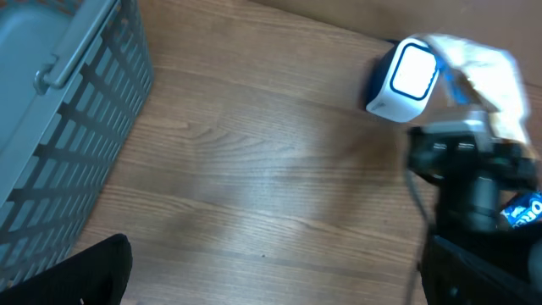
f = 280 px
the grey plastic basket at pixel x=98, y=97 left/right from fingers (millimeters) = left: 170
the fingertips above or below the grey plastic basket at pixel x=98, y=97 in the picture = below
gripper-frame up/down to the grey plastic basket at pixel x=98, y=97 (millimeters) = up: 4
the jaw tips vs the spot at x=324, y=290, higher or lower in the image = higher
